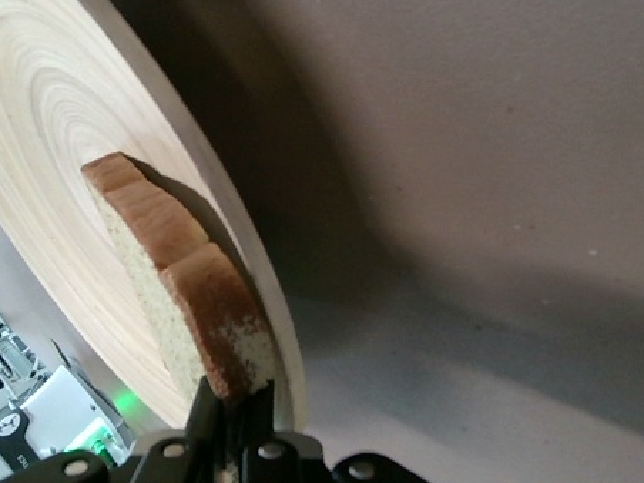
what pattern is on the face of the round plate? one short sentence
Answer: It has curved, ring-like grain lines.
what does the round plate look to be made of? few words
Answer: light-coloured wood
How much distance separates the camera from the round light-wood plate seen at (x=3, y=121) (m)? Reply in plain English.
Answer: Maybe 0.299 metres.
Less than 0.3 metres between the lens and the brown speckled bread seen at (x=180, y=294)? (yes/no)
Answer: yes
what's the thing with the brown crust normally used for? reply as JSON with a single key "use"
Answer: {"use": "eating"}
